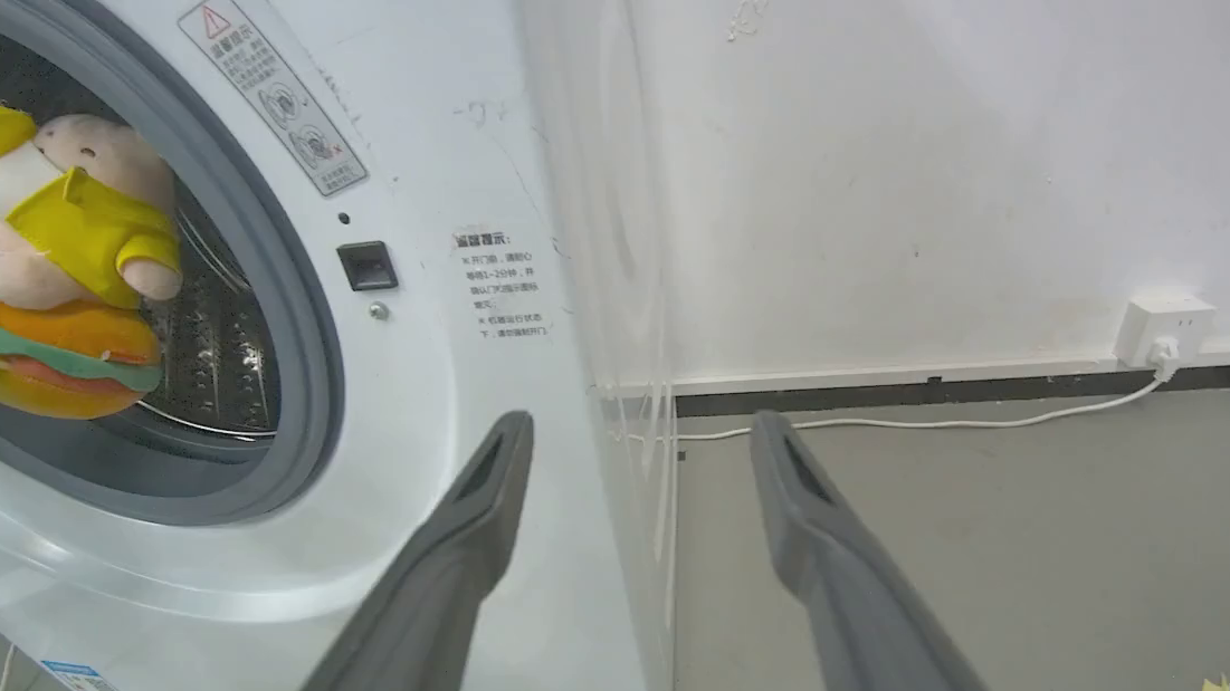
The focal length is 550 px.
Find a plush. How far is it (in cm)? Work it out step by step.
Pixel: (66, 232)
Opposite edges: (48, 123), (48, 415)
Size in the image = 415 - 123 = 292 px
Actual size ~ 14.9 cm
Depth = focal length * actual size / size in the image = 550 * 14.9 / 292 = 28.1 cm
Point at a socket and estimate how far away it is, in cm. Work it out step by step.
Pixel: (1179, 316)
Opposite edges: (1119, 332), (1209, 332)
Size in the image = 1209 - 1119 = 90 px
Actual size ~ 11.7 cm
Depth = focal length * actual size / size in the image = 550 * 11.7 / 90 = 71.5 cm
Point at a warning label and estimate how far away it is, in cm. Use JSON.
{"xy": [255, 57], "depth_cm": 20.4}
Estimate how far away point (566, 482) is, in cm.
28.2
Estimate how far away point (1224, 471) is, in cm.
65.5
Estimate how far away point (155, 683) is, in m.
0.487
